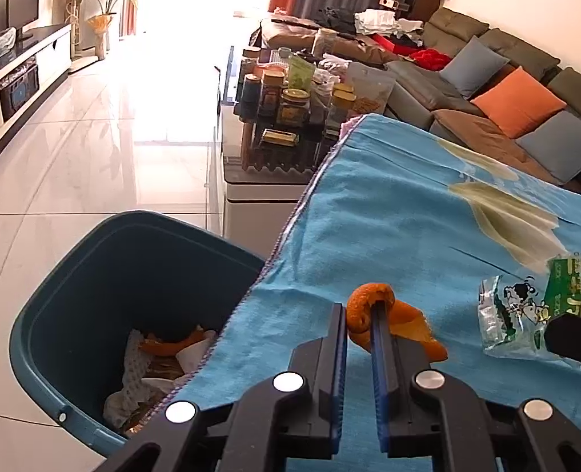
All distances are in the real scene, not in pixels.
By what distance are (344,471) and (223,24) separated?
3.779m

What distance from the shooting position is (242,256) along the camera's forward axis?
0.258m

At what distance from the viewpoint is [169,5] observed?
2839 mm

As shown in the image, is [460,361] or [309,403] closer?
[309,403]

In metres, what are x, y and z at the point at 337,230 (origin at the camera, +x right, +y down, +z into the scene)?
(0.031, -0.004, 0.233)

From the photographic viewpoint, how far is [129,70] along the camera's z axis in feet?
7.230

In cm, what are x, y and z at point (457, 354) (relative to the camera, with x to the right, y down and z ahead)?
(9.1, 6.8, 17.2)

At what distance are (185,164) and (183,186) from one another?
159mm

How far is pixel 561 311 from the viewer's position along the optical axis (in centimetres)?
12.4

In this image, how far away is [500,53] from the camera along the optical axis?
1.701 meters

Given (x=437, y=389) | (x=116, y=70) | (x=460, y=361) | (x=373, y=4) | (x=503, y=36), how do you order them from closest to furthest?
(x=437, y=389), (x=460, y=361), (x=503, y=36), (x=116, y=70), (x=373, y=4)

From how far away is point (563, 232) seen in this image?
0.987 ft

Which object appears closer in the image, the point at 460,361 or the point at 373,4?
the point at 460,361

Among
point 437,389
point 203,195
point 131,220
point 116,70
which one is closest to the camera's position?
point 437,389

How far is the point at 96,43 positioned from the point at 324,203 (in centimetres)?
306.3

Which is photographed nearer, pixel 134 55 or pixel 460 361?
pixel 460 361

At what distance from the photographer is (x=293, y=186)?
30.25 inches

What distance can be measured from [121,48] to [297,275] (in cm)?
332.1

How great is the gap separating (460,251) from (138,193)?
130.3 centimetres

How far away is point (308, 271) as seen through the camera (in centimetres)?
20.1

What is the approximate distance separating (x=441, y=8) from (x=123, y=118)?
261.5cm

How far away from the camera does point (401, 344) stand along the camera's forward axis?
0.099 metres

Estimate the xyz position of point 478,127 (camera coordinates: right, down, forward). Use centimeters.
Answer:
(91.1, -53.9, 147.4)
